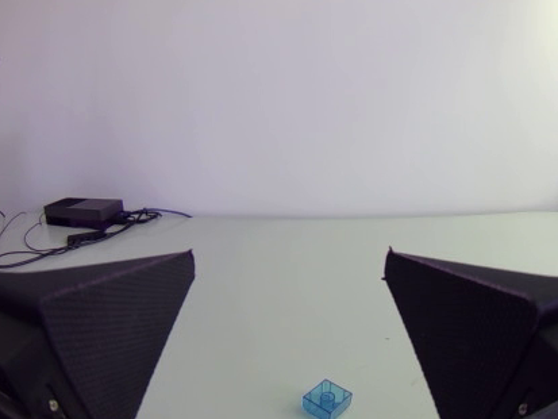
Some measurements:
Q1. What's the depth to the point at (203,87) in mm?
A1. The depth is 730 millimeters.

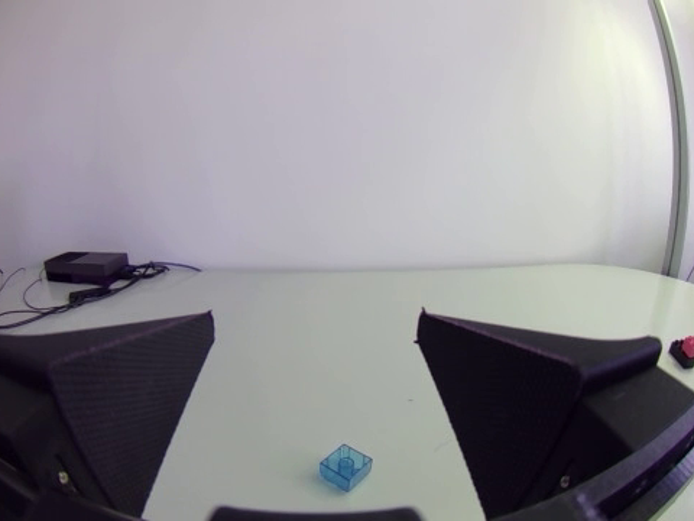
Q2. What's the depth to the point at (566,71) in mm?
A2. The depth is 699 millimeters.

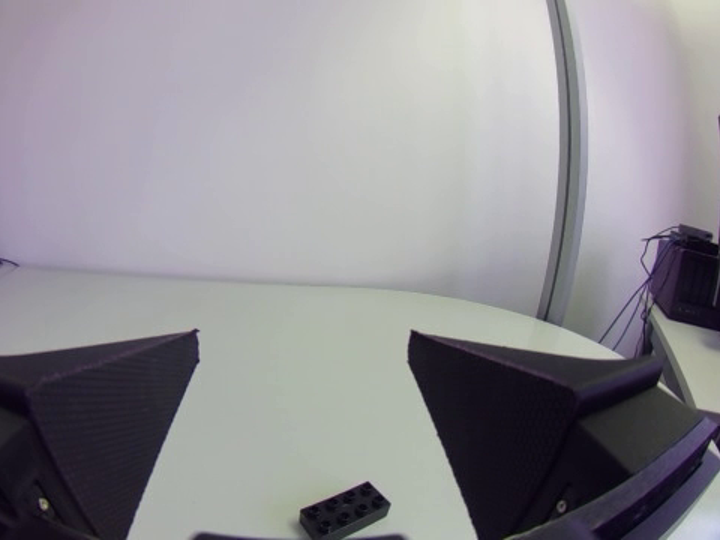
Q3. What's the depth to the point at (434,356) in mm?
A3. The depth is 99 millimeters.

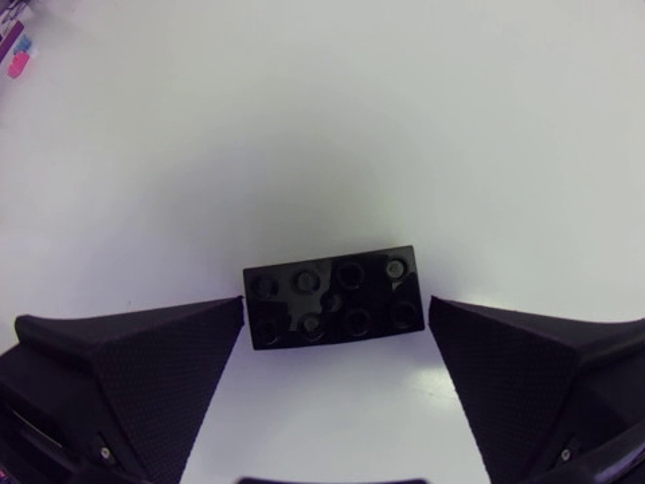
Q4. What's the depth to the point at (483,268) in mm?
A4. The depth is 118 millimeters.

